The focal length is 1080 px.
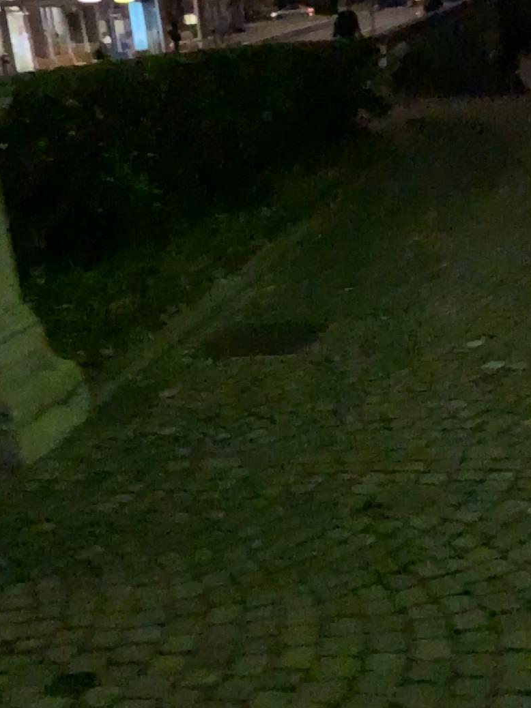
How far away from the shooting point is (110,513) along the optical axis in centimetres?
375

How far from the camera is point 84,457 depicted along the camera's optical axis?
14.2 feet

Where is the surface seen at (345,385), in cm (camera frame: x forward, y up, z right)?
(472, -14, 35)

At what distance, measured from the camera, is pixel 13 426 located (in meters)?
4.40

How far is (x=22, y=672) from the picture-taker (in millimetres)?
2803

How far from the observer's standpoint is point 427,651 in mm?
2593

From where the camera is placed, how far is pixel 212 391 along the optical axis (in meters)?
4.95

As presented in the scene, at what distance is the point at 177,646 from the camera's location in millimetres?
2806

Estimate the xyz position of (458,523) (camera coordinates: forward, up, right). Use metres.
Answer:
(3.26, -0.52, 0.59)

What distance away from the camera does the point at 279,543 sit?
130 inches

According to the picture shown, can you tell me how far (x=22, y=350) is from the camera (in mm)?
4510
